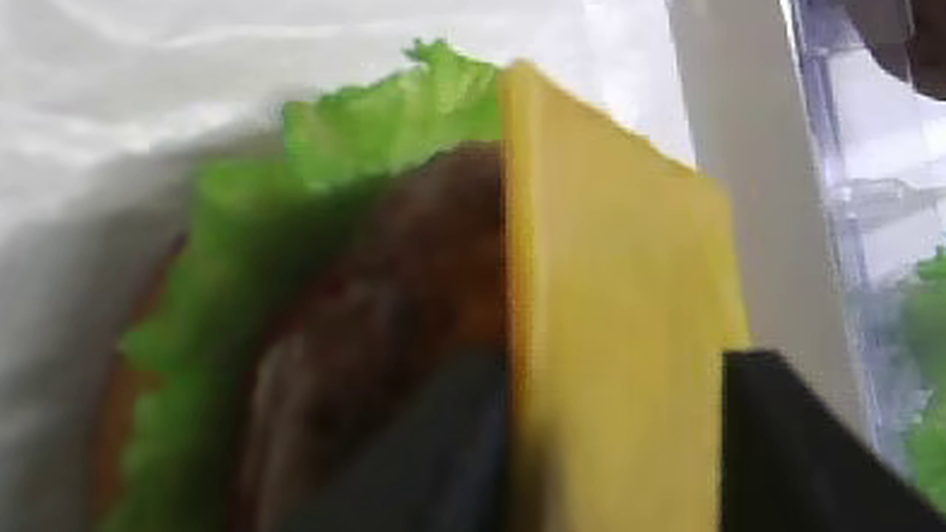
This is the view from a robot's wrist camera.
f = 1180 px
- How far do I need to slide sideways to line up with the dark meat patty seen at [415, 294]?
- left by 0.9 in
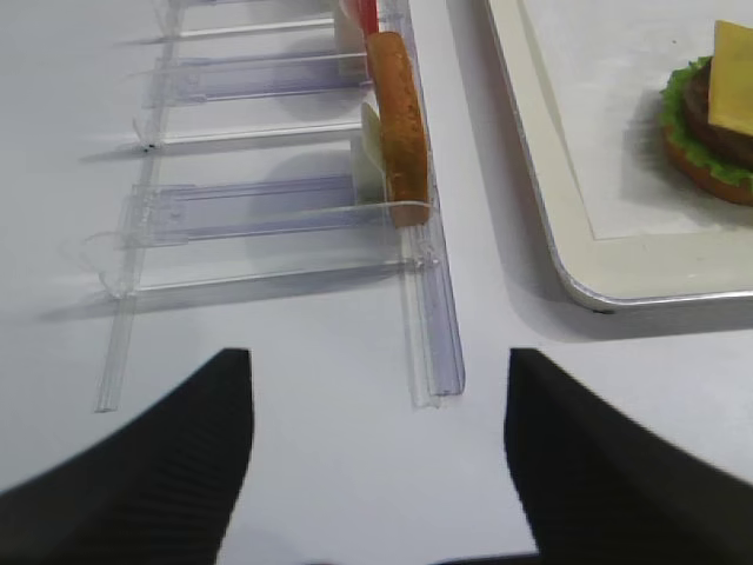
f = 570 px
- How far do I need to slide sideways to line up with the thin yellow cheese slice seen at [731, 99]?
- right by 7.4 in
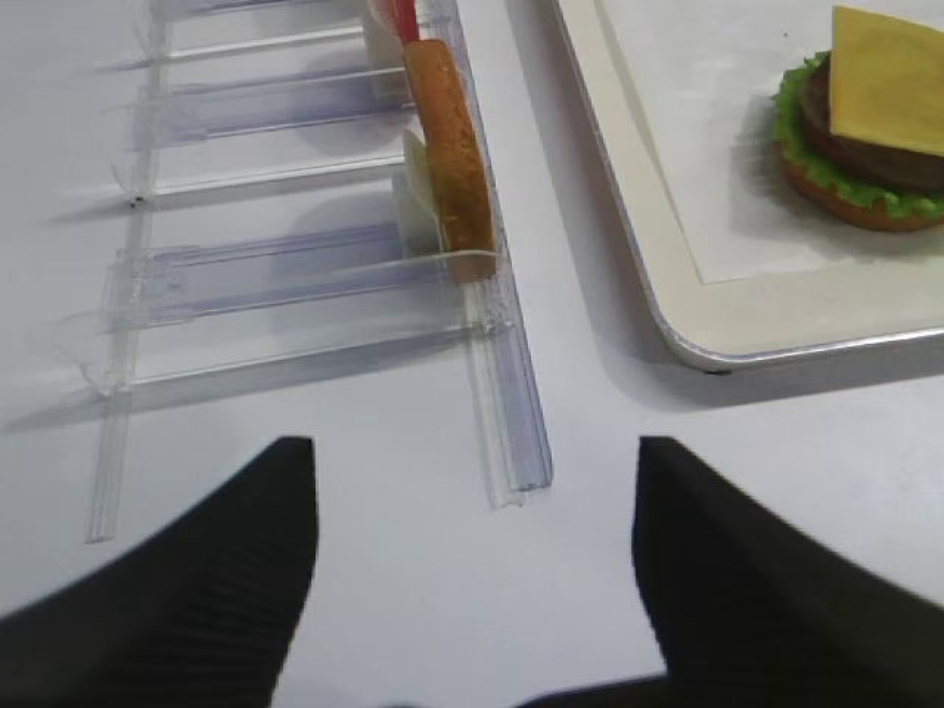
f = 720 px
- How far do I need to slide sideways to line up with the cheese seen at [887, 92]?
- right by 7.2 in
